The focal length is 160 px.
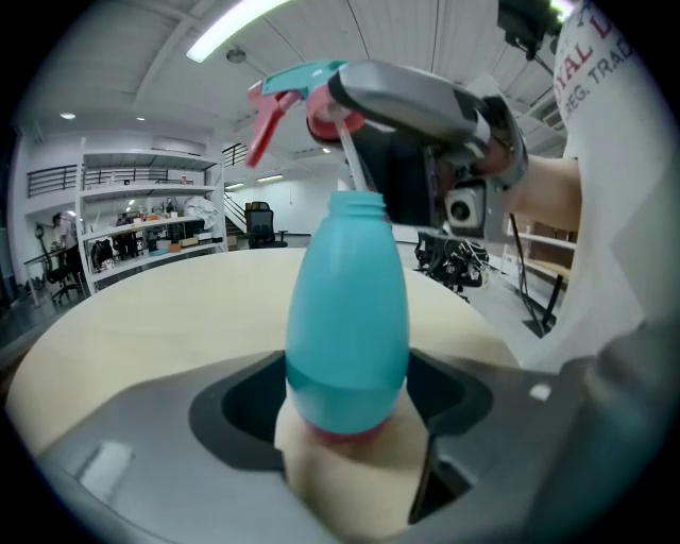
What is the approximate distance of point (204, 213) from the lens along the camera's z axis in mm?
1761

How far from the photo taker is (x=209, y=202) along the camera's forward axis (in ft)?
5.941

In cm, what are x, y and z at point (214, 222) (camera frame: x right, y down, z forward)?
(-188.0, -73.1, 190.8)

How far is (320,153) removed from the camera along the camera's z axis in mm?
3689

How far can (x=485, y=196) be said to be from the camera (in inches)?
3.67

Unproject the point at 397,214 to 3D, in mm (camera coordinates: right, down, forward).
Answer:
(49, -53, 135)

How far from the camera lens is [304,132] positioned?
277.2 centimetres

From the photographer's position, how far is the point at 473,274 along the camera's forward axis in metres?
1.311

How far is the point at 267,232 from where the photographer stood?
8.547ft

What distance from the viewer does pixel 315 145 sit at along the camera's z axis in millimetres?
3413

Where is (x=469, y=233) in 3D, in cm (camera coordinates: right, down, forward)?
(10.5, -3.3, 11.2)

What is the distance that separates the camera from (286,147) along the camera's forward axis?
3.428 m
